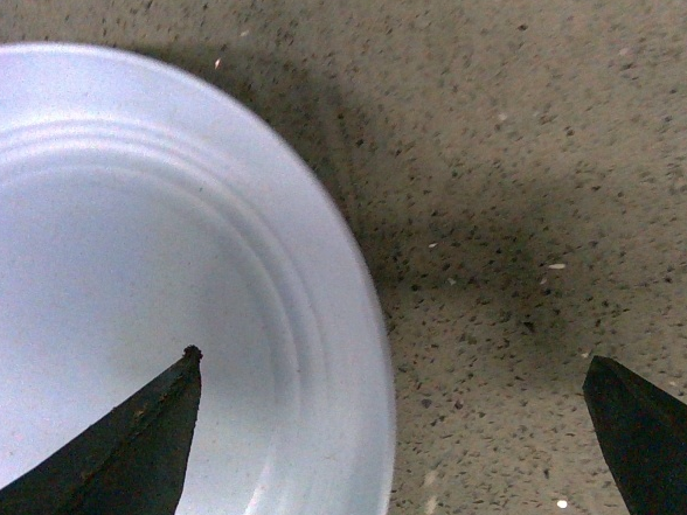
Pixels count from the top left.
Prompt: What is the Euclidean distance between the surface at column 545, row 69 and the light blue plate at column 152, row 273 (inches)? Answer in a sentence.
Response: They're about 5.9 inches apart.

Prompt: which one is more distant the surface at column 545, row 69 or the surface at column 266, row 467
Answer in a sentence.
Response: The surface at column 545, row 69 is deeper.

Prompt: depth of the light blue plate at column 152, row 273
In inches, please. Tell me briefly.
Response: Depth: 5.9 inches.

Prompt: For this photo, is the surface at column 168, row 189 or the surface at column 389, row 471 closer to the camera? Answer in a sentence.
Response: The closer one is the surface at column 389, row 471.

